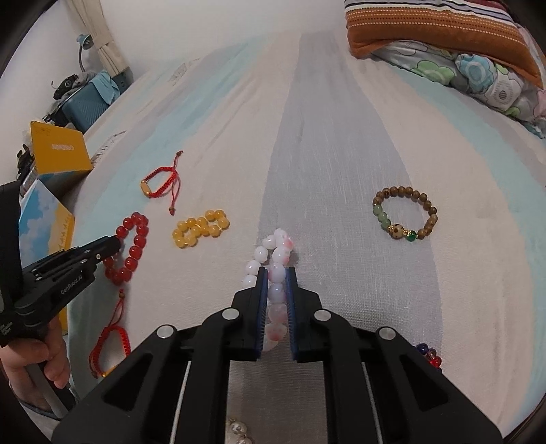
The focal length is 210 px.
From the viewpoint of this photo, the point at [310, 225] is 0.174 m away.
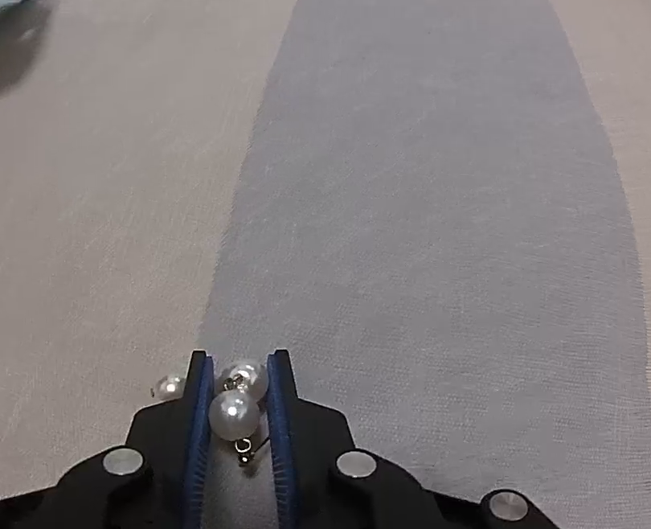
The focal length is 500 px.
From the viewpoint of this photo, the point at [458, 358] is 0.134 m away.
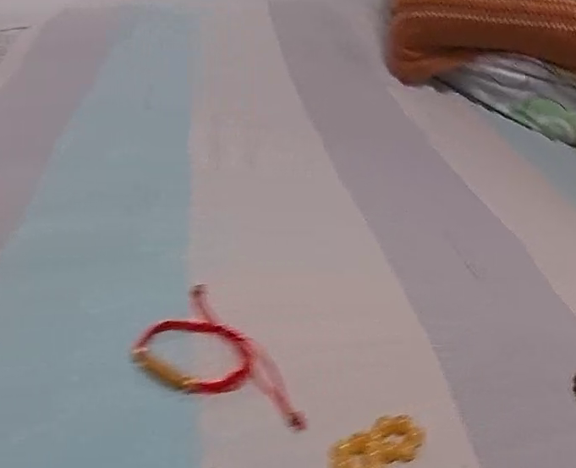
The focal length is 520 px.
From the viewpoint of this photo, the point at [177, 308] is 0.323 m away.
